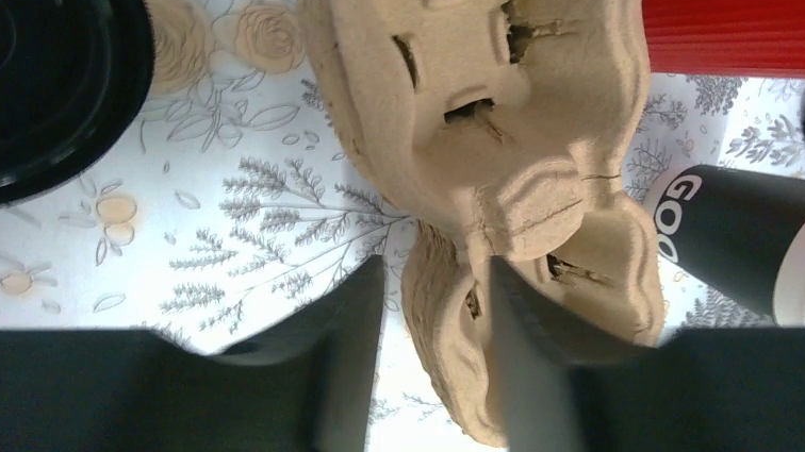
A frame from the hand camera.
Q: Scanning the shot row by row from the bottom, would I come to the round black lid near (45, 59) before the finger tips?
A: no
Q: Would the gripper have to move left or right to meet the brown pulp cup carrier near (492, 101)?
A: right
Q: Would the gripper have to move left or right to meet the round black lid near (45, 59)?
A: left
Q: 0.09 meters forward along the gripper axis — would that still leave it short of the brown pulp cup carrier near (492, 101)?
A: no
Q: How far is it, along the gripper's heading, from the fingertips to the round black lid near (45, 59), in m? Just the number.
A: 0.024
